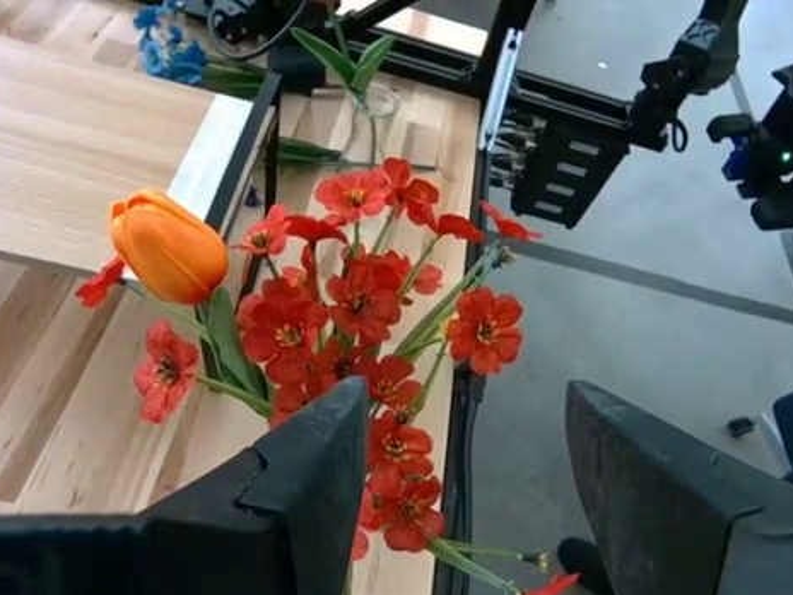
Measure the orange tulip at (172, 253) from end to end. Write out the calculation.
Actual size ≈ 4.4 cm
Edges: (112, 208), (216, 286)
Size in pixels = √((216 − 112)² + (286 − 208)²) = 130 px
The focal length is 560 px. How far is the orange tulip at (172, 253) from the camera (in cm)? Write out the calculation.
Distance from the camera = focal length × actual size ÷ size in pixels = 560 × 4.4 ÷ 130 = 19.0 cm
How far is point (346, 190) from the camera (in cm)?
24.8
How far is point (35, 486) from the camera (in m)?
0.403
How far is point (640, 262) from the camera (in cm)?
187.5
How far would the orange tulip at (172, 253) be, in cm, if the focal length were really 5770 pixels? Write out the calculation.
Distance from the camera = focal length × actual size ÷ size in pixels = 5770 × 4.4 ÷ 130 = 195.3 cm
